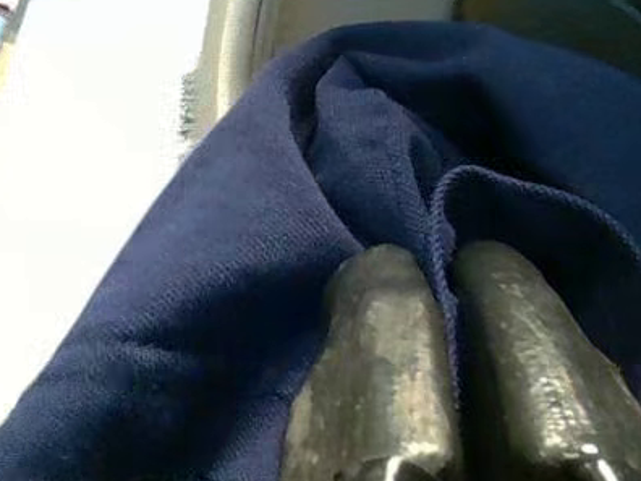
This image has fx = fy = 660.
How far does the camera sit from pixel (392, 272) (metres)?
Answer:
0.08 m
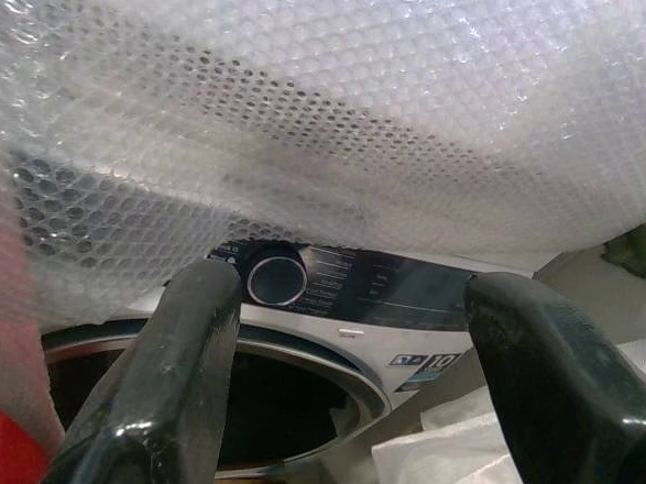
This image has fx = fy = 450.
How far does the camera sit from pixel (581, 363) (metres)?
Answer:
0.06 m
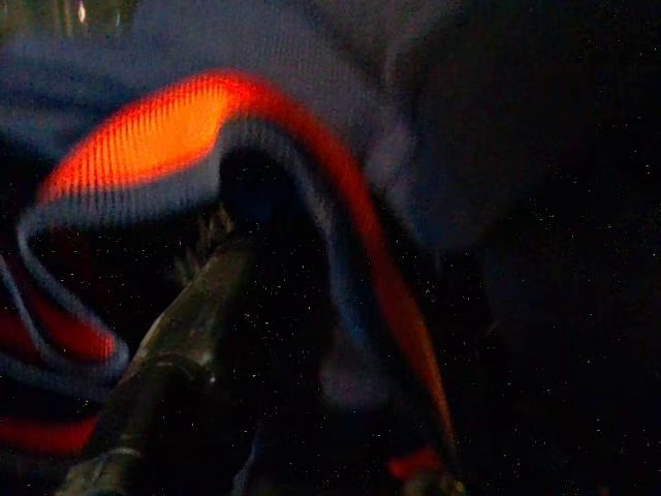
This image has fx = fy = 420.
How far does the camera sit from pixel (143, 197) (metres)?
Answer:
0.07 m
